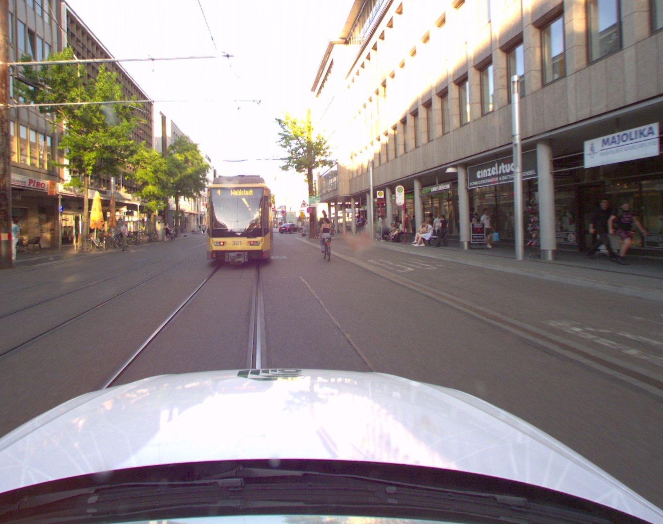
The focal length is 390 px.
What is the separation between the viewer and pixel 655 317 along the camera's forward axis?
6867 millimetres

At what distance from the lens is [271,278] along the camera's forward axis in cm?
1088

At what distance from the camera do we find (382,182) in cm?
2864

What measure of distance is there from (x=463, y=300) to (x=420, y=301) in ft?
2.88

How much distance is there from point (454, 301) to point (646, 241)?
9.85 metres

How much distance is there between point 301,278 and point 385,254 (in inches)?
331

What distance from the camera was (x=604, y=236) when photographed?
13.6 meters

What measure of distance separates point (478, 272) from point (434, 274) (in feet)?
3.85

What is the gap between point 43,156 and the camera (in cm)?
2224

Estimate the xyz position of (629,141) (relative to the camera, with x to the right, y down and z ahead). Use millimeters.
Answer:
(7186, -2996, 10896)

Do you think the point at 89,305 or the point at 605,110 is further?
the point at 605,110

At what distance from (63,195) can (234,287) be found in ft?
57.9

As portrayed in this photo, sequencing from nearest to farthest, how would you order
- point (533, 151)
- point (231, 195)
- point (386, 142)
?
point (231, 195)
point (533, 151)
point (386, 142)

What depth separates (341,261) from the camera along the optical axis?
1587cm

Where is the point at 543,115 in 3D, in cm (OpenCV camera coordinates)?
(632, -448, 1295)

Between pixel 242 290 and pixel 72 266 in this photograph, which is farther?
pixel 72 266

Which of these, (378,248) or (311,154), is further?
(311,154)

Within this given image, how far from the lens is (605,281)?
912cm

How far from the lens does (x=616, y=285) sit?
8854 millimetres

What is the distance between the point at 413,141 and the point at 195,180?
30110mm

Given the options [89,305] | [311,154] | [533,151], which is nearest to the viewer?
[89,305]

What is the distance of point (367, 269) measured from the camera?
13.6 m

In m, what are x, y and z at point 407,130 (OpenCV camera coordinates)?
(4.26, -7.58, 23.35)
